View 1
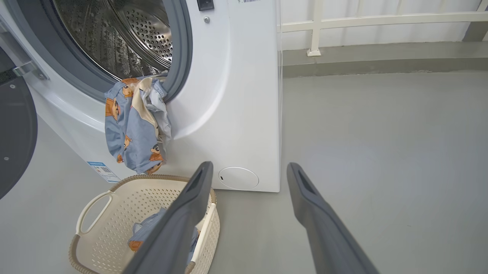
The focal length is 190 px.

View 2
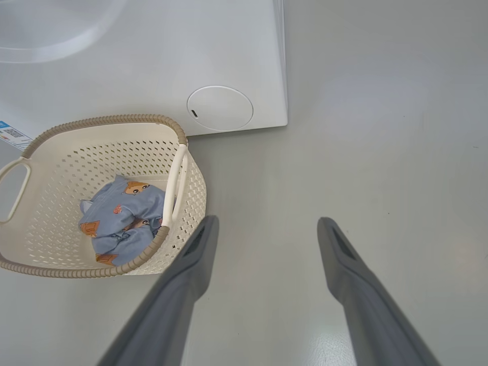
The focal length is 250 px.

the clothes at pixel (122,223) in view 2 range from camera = 15 inches.
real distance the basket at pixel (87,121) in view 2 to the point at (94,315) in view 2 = 12 inches.
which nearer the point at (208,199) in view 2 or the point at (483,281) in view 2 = The point at (483,281) in view 2.
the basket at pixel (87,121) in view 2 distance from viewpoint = 15 inches.
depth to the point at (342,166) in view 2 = 16 inches.
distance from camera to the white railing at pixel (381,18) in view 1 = 33 inches.
